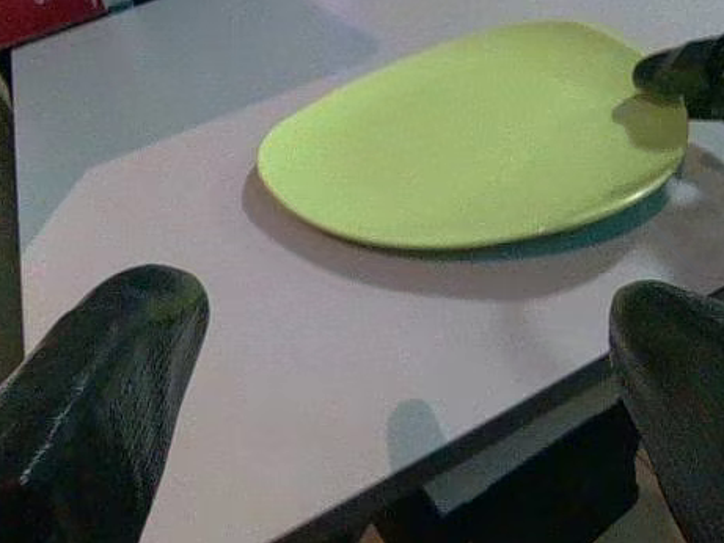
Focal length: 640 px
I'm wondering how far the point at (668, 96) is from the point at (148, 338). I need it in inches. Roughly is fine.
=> My estimate is 12 inches.
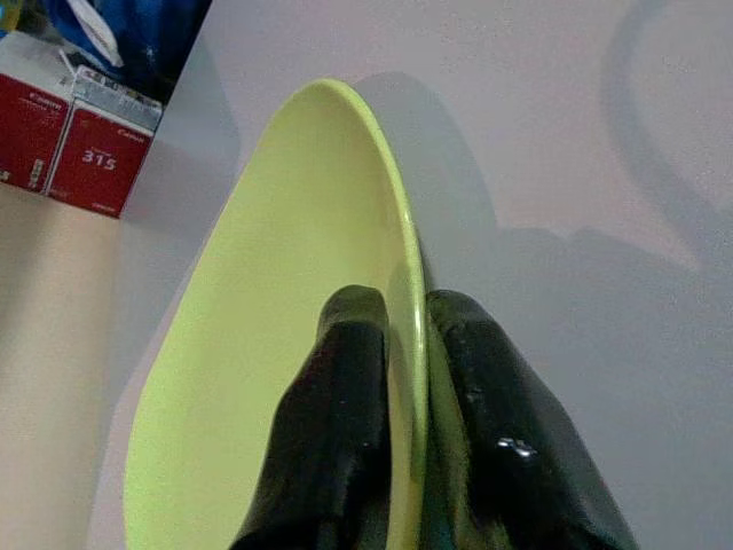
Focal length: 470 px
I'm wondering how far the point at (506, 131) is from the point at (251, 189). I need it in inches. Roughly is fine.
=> My estimate is 5 inches.
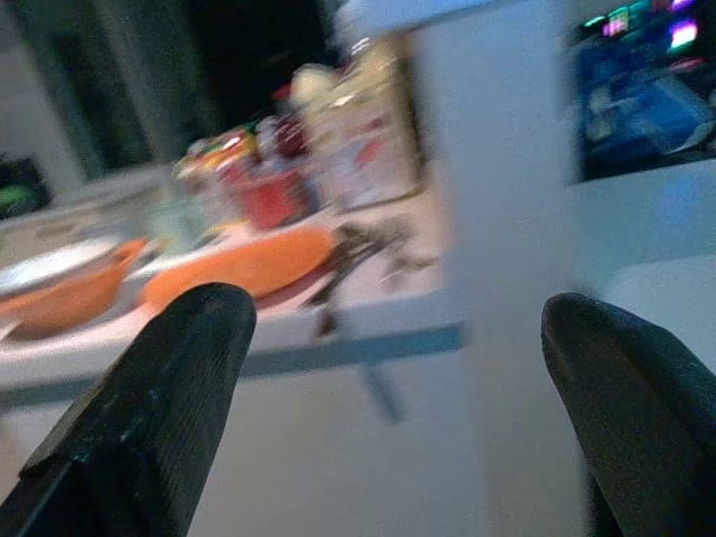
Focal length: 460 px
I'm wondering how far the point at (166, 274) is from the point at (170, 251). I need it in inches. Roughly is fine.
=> My estimate is 8 inches.
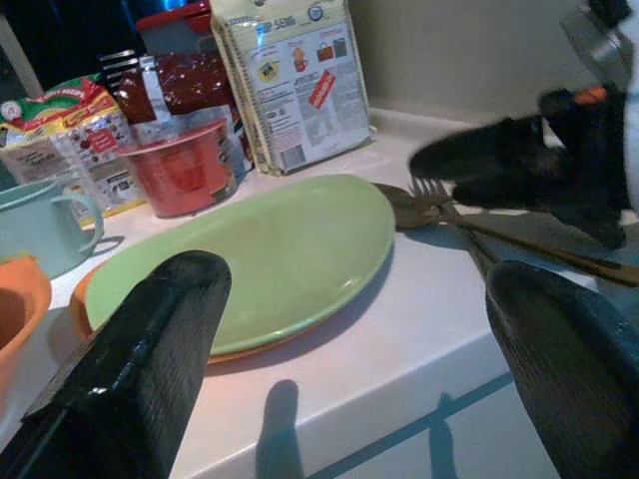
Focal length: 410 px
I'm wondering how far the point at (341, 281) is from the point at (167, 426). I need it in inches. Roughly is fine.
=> My estimate is 7 inches.
